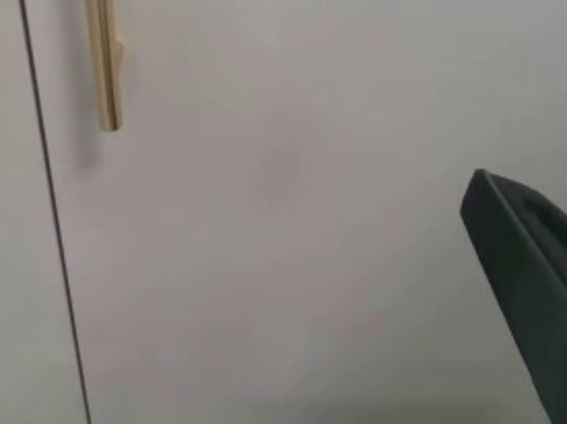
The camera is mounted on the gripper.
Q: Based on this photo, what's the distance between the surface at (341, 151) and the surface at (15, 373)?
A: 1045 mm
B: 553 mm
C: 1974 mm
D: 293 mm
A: D
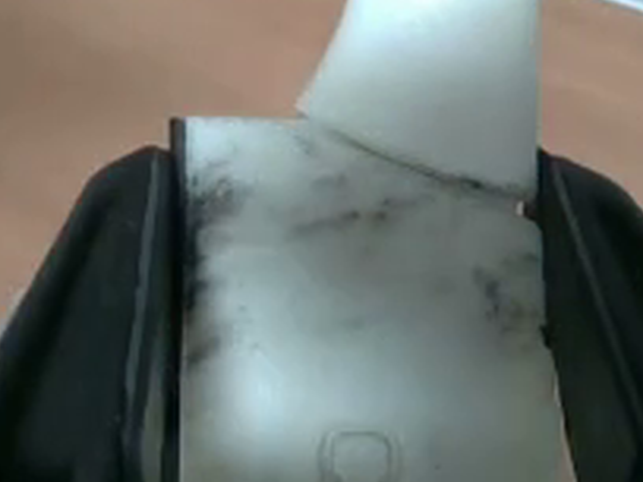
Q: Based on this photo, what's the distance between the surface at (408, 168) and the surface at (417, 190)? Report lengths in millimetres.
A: 3 mm
